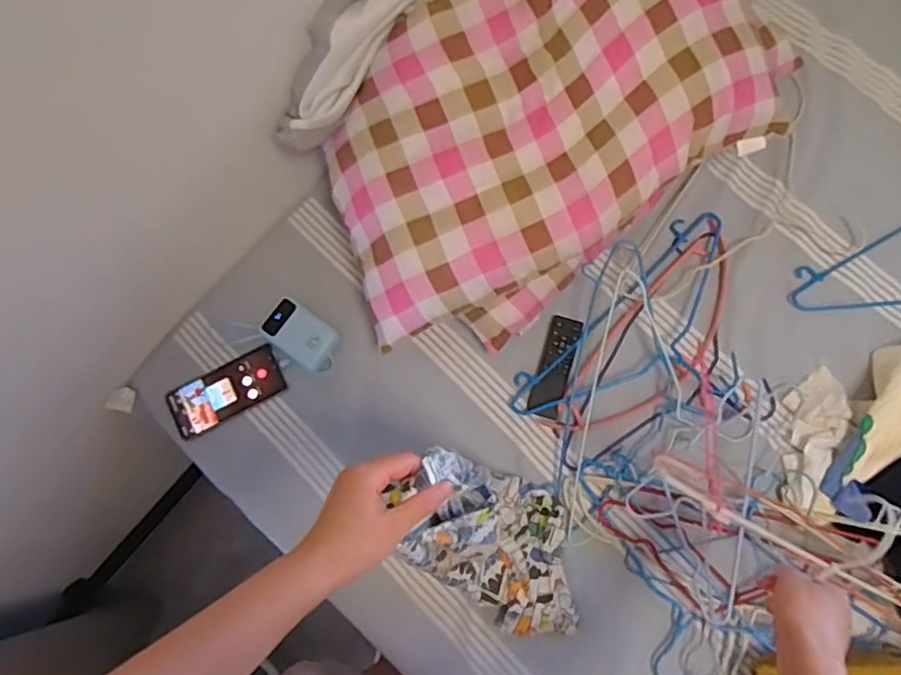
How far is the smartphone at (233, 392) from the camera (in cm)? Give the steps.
Edge pixels: (173, 419), (280, 366)
Real size across the view ≈ 17.2 cm
Size in the image = sqrt((280 - 173)^2 + (419 - 366)^2) = 119 px
Focal length ≈ 640 px
Depth = focal length * real size / size in the image = 640 * 17.2 / 119 = 92.5 cm
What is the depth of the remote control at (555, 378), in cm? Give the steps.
Edge pixels: (568, 317), (540, 416)
Real size across the view ≈ 14.3 cm
Size in the image = sqrt((568 - 540)^2 + (416 - 317)^2) = 103 px
Depth = focal length * real size / size in the image = 640 * 14.3 / 103 = 88.9 cm
